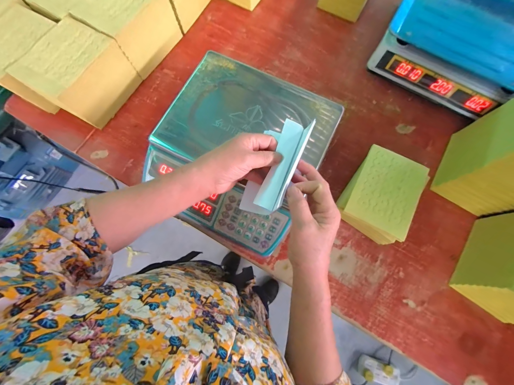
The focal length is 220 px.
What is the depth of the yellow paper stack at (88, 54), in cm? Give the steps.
Edges: (35, 44), (126, 101)
Actual size ~ 23.1 cm
Apparent size = sqrt((126 - 35)**2 + (101 - 44)**2) = 107 px
Depth = focal length * actual size / apparent size = 220 * 23.1 / 107 = 47.5 cm
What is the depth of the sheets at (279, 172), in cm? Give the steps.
Edges: (292, 120), (253, 213)
Actual size ~ 15.4 cm
Apparent size = sqrt((292 - 253)**2 + (213 - 120)**2) = 101 px
Depth = focal length * actual size / apparent size = 220 * 15.4 / 101 = 33.5 cm
